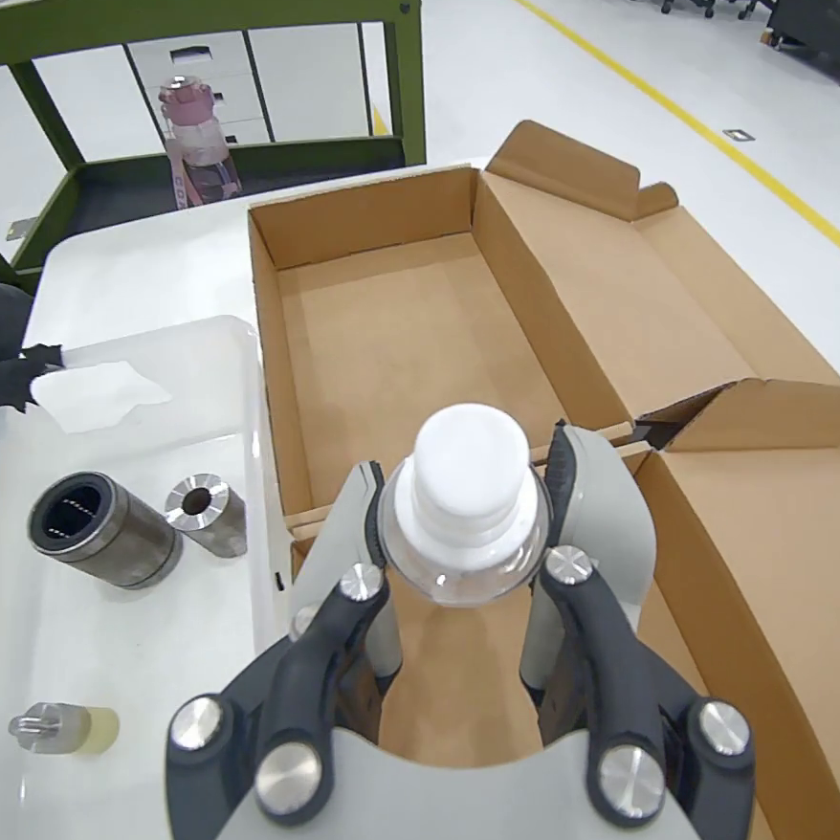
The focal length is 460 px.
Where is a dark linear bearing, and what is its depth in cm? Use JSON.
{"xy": [102, 531], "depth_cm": 24.1}
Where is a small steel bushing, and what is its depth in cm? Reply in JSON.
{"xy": [207, 515], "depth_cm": 26.6}
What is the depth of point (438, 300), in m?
0.425
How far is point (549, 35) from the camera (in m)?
2.530
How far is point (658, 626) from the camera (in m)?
0.281
